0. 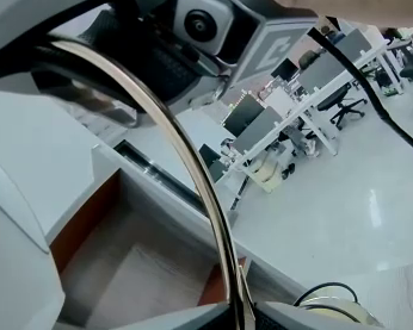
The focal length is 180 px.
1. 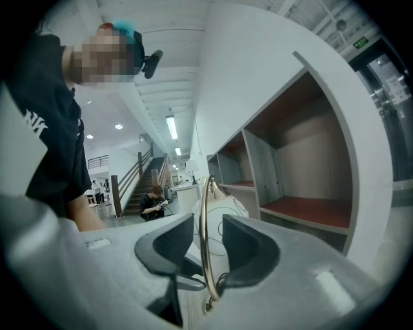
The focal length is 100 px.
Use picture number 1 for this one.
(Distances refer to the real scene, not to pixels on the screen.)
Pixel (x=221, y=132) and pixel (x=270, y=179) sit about 0.65m from each other.
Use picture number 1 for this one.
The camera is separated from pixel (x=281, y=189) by 0.31m.
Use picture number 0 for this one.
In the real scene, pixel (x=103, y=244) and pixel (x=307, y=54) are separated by 3.27m, point to point.
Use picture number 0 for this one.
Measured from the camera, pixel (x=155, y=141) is 3.92m away.
